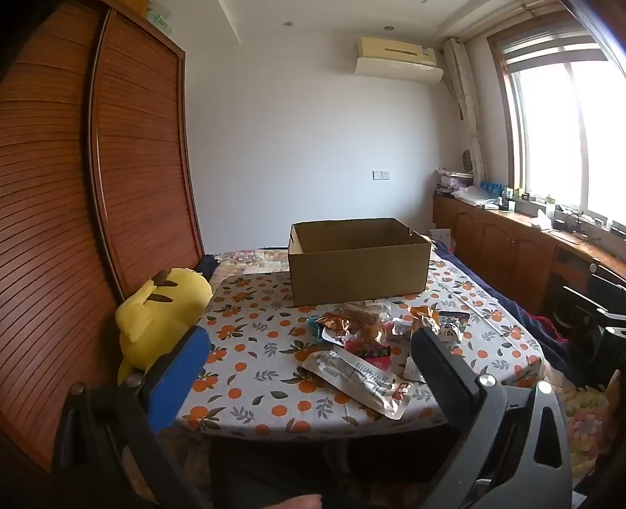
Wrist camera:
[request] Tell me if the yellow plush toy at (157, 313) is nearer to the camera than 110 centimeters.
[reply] yep
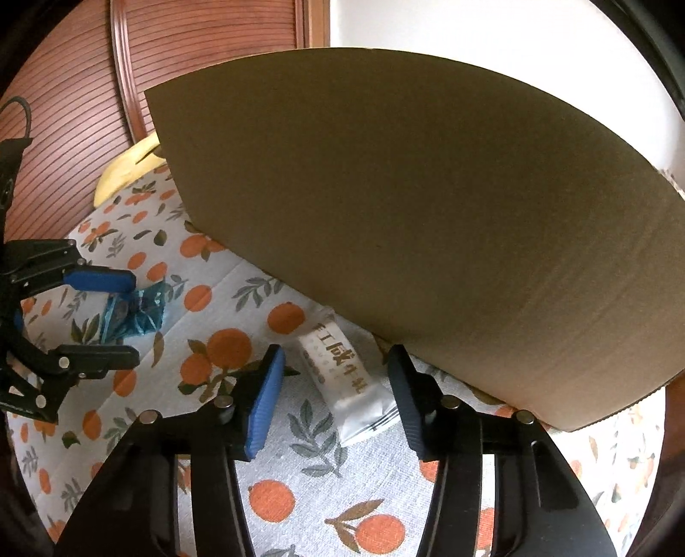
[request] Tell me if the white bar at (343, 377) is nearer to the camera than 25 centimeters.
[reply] yep
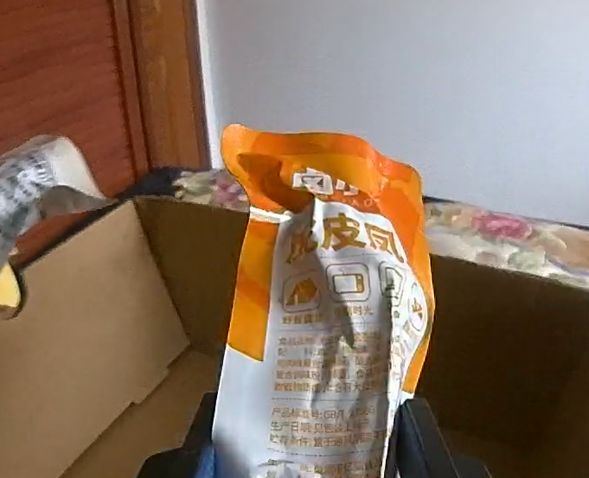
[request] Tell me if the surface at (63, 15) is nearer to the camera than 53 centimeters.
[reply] nope
